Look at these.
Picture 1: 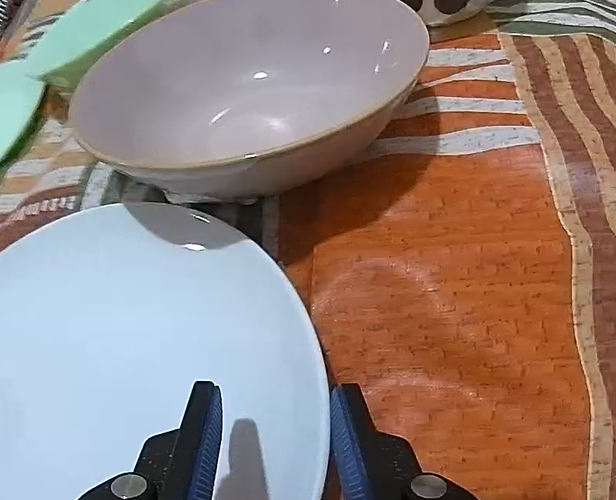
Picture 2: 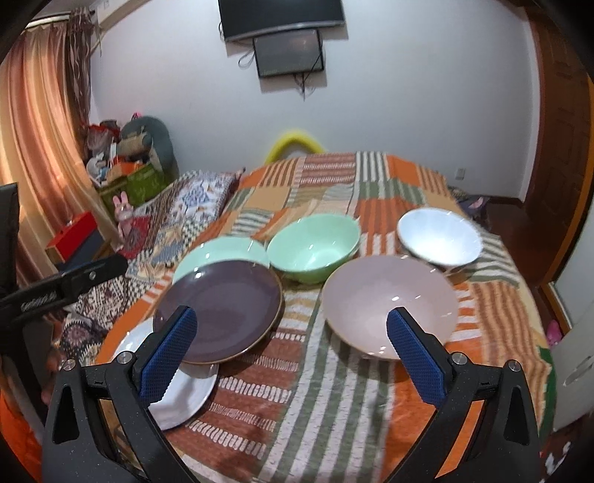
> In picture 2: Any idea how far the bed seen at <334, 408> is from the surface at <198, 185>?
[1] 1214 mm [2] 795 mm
2
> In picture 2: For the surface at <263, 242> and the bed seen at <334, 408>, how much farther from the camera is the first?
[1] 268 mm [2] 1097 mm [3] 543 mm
1
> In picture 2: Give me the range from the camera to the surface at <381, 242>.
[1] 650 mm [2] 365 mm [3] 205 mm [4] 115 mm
2
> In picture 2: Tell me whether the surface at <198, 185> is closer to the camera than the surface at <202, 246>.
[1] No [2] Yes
1
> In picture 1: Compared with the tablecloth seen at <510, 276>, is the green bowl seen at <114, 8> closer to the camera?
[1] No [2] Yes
1
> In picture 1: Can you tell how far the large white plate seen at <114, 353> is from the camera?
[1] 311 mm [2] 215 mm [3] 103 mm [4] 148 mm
4
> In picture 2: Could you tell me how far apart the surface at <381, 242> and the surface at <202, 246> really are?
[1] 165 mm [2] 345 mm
2
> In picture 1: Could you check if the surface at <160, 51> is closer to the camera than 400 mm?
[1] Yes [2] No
1
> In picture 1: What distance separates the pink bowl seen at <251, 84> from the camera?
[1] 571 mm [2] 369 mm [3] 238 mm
3
